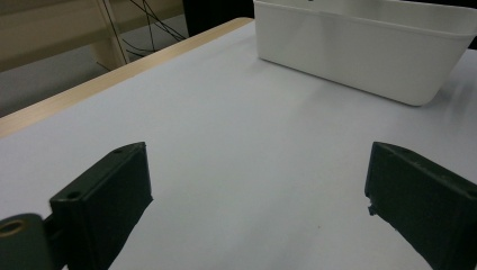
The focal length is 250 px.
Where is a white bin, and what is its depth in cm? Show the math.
Pixel: (385, 46)
Edge pixels: (256, 38), (459, 58)
Apparent span = √((459 − 256)² + (58 − 38)²) = 204 px
Actual span ≈ 26.1 cm
Depth = focal length × actual span ÷ apparent span = 250 × 26.1 ÷ 204 = 32.0 cm
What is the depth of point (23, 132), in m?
0.300
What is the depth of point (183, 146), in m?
0.276
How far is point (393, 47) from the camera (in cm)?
28.7
